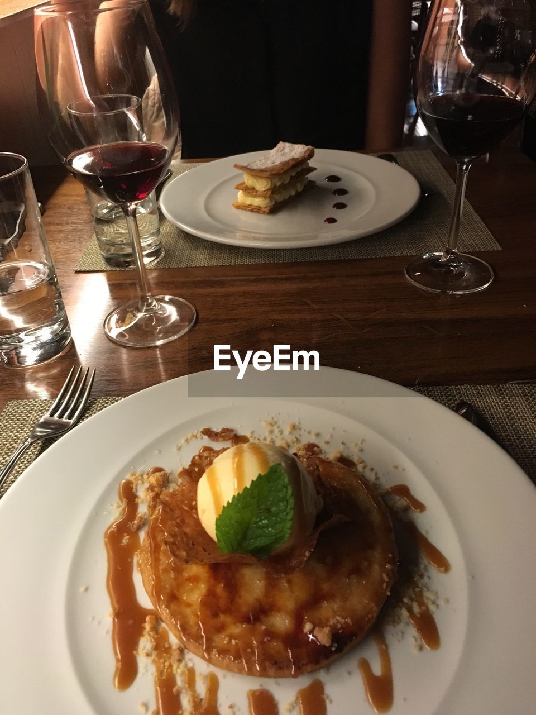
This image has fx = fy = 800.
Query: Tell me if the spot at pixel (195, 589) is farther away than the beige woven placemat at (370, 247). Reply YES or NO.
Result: NO
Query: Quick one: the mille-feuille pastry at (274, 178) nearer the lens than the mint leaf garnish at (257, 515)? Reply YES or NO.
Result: NO
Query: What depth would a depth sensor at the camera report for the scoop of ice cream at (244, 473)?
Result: 45.7 centimetres from the camera.
